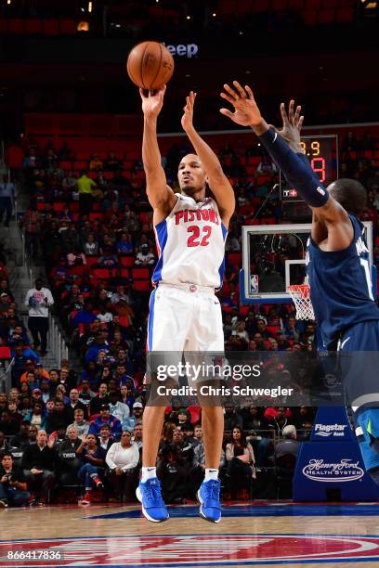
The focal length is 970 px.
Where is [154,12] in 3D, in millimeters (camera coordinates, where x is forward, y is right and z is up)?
(28328, -1019, 7949)

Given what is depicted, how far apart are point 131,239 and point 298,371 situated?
8.34 metres

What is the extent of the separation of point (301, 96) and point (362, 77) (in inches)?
81.7

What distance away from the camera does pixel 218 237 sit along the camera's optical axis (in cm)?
768

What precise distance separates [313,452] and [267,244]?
3243mm

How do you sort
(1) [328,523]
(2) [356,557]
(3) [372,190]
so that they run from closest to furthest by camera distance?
(2) [356,557], (1) [328,523], (3) [372,190]

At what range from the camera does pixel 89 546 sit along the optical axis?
8258 millimetres

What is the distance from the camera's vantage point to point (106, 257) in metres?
23.2

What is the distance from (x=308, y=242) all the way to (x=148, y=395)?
87.7 inches

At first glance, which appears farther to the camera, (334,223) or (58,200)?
(58,200)

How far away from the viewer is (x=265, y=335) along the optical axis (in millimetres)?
19266

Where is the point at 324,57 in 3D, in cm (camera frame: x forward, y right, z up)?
(2573, 359, 604)

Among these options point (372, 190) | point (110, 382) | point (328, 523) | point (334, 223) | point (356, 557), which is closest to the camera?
point (334, 223)

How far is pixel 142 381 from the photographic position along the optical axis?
63.5ft

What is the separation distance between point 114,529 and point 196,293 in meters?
4.01

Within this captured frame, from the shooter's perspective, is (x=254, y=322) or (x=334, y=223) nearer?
(x=334, y=223)

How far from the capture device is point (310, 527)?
34.2 feet

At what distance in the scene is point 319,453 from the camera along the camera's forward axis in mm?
14664

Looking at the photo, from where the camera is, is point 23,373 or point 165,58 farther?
point 23,373

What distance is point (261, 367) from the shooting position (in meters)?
17.2

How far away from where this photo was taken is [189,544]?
8461 mm

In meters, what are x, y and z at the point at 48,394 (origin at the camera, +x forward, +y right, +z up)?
(17.92, -2.60, -2.05)

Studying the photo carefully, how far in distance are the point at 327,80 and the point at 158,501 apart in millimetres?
22548
